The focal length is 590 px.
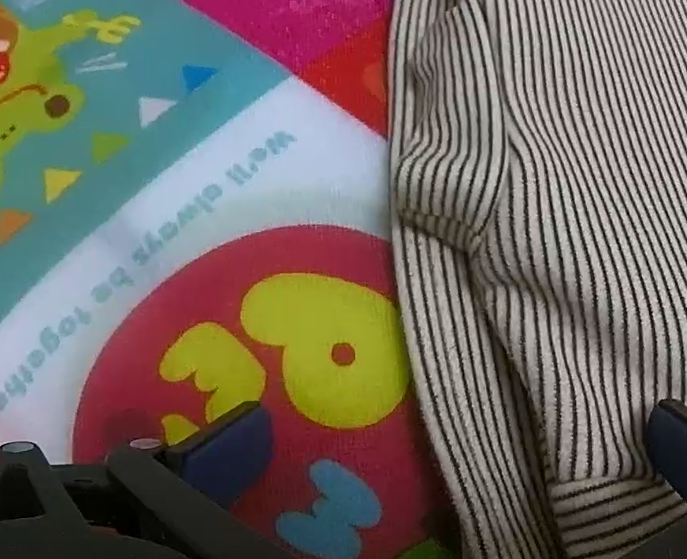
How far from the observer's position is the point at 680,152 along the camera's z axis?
173 mm

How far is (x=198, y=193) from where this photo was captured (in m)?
0.19

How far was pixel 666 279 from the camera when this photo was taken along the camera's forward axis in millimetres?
150

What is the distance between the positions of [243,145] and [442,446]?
11.9 centimetres

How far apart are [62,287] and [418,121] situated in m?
0.13

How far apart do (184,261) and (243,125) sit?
56mm

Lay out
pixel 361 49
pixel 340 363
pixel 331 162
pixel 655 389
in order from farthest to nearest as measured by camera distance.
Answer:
pixel 361 49 → pixel 331 162 → pixel 340 363 → pixel 655 389

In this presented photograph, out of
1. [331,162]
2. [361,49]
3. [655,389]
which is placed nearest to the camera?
[655,389]

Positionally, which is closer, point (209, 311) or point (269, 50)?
point (209, 311)

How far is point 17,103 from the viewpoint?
0.21 metres

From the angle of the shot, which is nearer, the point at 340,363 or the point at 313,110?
the point at 340,363

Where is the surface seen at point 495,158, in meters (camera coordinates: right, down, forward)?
(0.044, -0.036, 0.166)

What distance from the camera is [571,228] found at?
0.511 ft

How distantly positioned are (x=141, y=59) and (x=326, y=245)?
0.383 feet

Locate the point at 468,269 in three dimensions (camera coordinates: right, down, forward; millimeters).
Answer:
(36, -3, 170)

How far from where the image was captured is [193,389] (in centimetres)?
16.1

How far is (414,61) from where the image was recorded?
0.690 ft

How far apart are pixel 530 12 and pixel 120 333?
17.4 centimetres

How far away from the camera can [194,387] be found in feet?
0.53

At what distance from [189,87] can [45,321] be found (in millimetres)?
101

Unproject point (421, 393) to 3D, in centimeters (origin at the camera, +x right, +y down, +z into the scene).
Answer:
(2.0, 3.1, 15.7)

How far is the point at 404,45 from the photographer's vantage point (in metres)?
0.22

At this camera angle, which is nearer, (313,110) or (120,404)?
(120,404)
